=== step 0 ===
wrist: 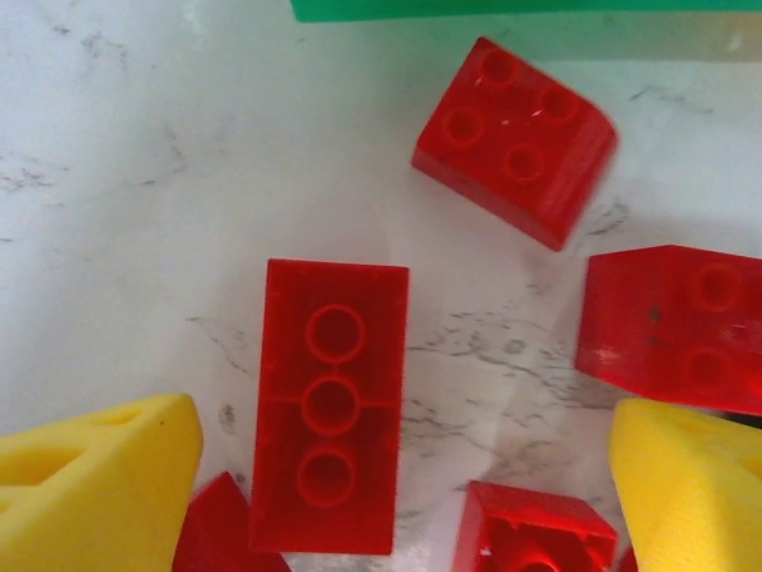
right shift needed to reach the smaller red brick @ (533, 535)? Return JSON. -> {"value": true}
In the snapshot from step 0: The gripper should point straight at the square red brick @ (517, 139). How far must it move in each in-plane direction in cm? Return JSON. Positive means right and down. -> {"right_cm": 2.6, "down_cm": -4.2}
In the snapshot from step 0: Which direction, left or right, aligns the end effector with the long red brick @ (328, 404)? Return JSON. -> {"value": "left"}
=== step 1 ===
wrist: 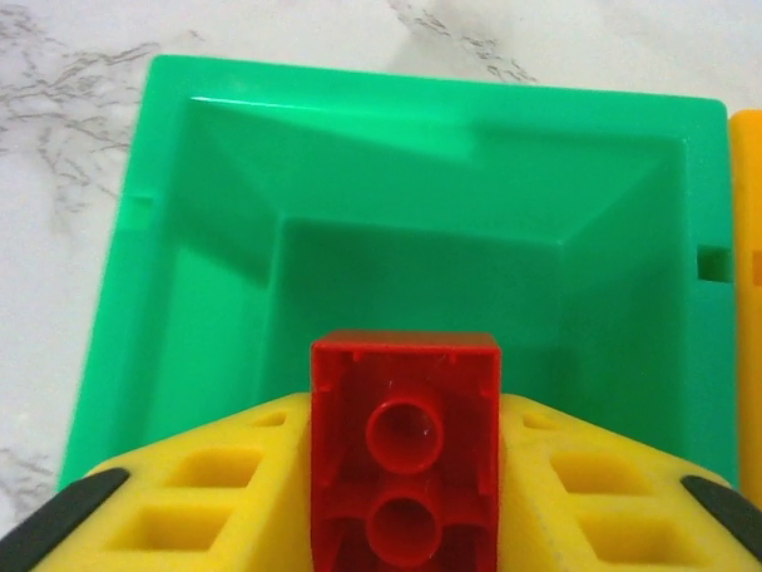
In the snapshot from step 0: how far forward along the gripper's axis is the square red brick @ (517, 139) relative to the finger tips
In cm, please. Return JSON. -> {"value_cm": 4.7}
